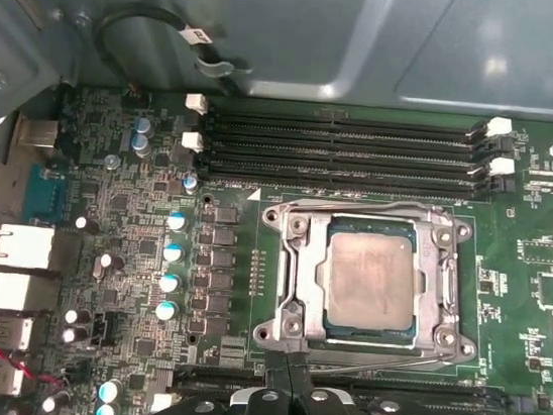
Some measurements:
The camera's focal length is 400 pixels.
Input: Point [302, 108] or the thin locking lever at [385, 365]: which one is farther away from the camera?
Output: point [302, 108]
